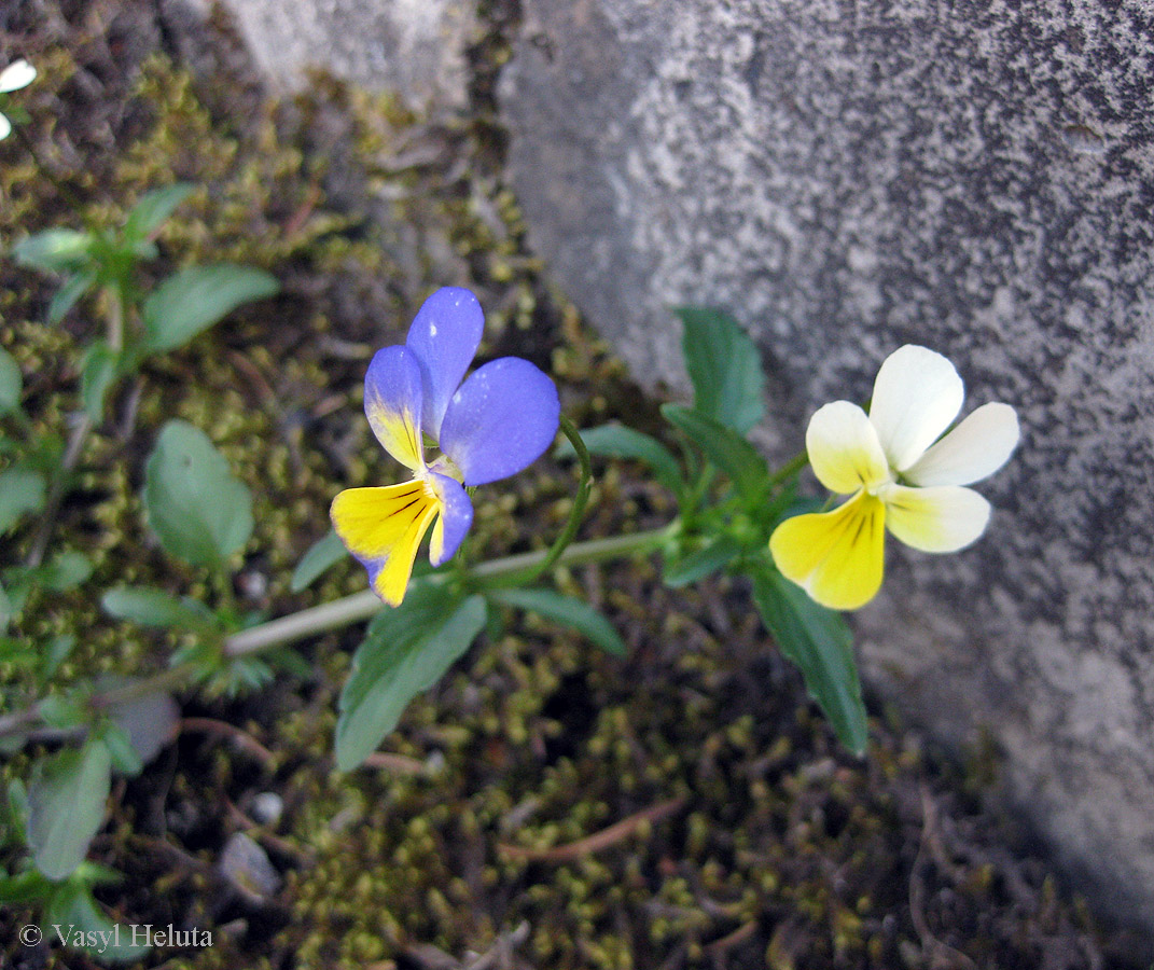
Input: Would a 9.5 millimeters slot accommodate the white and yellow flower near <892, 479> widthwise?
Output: Nope
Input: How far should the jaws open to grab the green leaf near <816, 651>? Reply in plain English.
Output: 6 millimeters, roughly.
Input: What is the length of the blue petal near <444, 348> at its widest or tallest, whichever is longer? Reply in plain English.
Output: I'd put the blue petal near <444, 348> at 11 millimeters.
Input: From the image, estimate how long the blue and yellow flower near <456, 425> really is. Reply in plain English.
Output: 23 millimeters.
